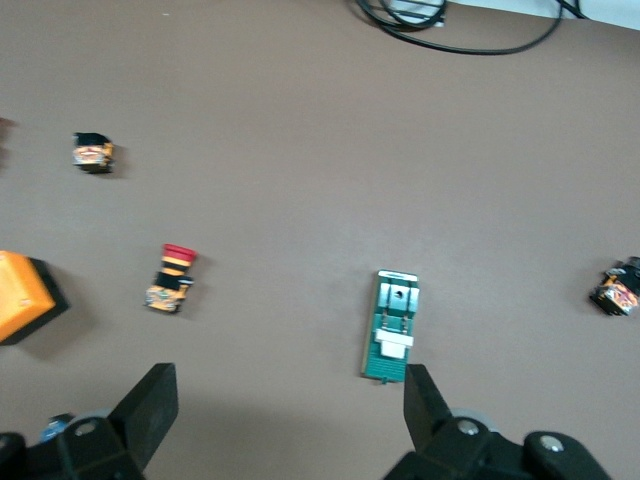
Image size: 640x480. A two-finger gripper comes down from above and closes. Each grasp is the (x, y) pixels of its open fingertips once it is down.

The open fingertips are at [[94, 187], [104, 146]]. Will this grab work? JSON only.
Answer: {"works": false, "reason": "finger_hits_object"}

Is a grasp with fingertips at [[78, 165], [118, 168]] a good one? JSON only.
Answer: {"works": true}

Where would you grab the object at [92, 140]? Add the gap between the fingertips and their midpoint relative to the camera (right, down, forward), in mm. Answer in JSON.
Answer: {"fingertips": [[90, 131], [101, 183]], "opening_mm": 74, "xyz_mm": [-285, -110, 483]}

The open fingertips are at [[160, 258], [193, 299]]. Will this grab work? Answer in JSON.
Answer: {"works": true}

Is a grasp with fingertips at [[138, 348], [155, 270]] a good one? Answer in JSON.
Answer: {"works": false, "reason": "slips"}

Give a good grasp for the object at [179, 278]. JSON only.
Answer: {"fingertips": [[154, 273], [201, 287]]}

